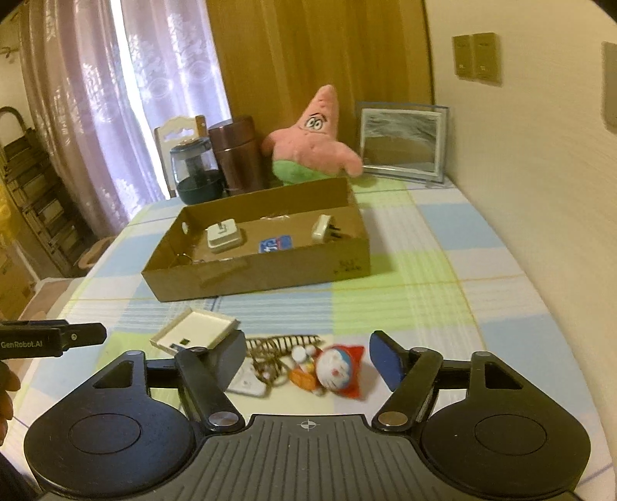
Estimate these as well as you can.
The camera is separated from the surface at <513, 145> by 12.5 inches.
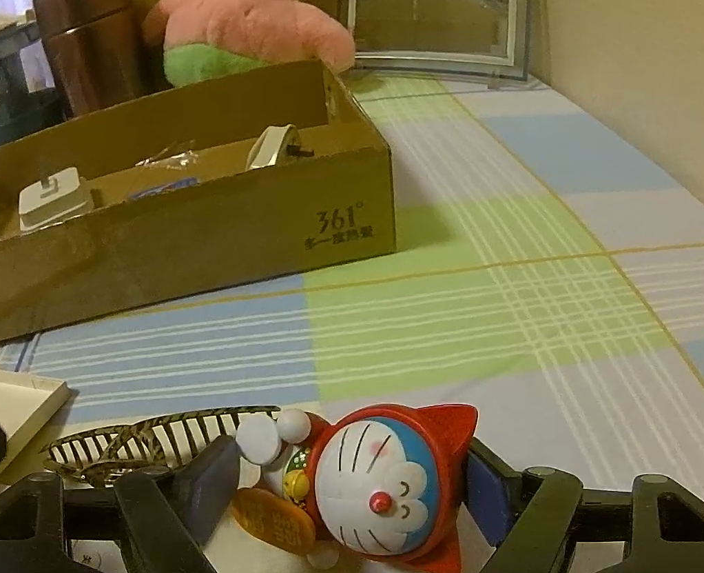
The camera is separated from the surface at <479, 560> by 5.3 inches.
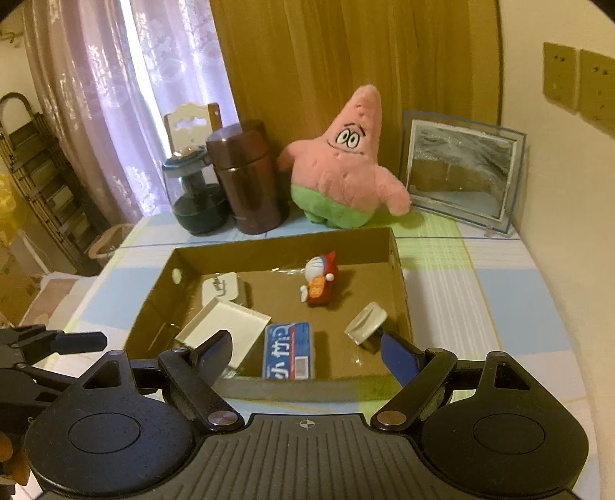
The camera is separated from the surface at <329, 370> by 12.1 inches.
